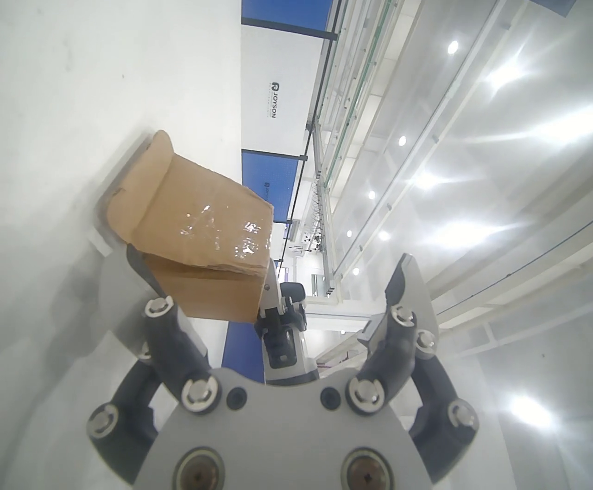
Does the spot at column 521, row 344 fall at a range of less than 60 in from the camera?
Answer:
nope
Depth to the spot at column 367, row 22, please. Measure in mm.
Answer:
4183 mm
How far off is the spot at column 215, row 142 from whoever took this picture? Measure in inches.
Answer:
11.6 in
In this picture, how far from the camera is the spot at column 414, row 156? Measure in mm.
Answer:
4733 mm
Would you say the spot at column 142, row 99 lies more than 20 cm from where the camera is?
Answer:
nope
